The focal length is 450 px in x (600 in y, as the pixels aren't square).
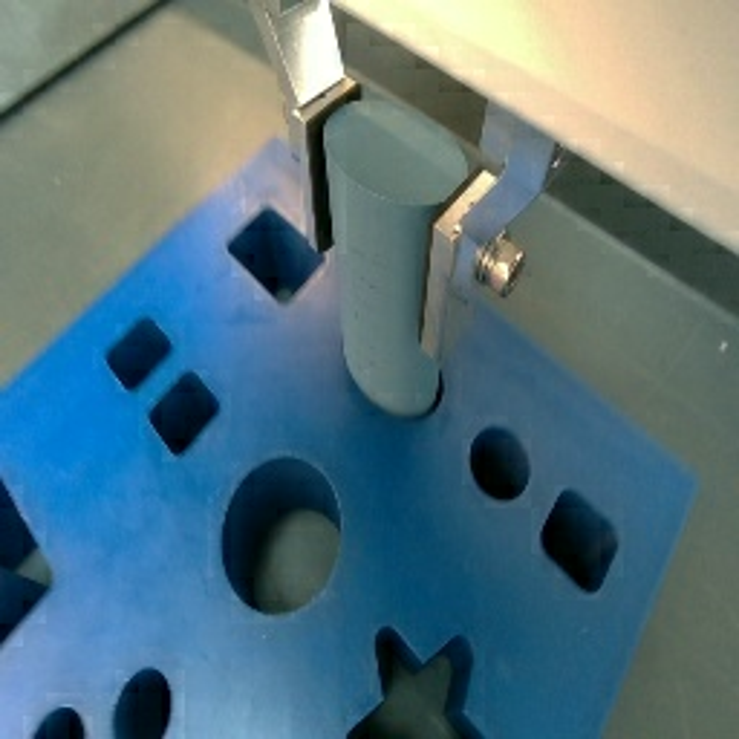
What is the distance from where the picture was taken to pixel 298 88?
125 mm

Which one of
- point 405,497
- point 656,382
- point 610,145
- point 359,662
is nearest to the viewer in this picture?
point 610,145

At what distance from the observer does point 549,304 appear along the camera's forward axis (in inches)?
10.09

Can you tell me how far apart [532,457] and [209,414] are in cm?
13.8

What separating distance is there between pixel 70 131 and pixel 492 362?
33.4cm

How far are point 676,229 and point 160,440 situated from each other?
277mm

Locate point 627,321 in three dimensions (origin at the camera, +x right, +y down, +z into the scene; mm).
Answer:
(149, -20, 251)

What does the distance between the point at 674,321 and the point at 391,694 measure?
8.37 inches

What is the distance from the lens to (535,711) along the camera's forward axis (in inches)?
5.39

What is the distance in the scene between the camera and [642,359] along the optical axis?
24.1cm

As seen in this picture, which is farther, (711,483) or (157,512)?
(711,483)

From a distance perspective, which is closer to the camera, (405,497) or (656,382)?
(405,497)

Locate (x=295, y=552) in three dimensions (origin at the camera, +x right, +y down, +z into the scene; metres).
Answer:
(-0.030, 0.064, 0.208)

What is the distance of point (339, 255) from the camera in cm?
14.0

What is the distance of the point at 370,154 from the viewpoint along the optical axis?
12.0 centimetres

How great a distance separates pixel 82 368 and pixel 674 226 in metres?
0.306

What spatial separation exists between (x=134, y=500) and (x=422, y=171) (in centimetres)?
13.5

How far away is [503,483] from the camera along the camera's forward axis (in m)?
0.191

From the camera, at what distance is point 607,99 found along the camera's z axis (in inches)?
2.77

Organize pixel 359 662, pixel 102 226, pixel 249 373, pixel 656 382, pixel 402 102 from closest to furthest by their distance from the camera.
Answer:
pixel 359 662
pixel 249 373
pixel 656 382
pixel 102 226
pixel 402 102

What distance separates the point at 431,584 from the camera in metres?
0.152

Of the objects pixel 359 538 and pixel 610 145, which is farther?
pixel 359 538

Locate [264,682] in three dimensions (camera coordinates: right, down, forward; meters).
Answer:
(-0.031, 0.075, 0.142)
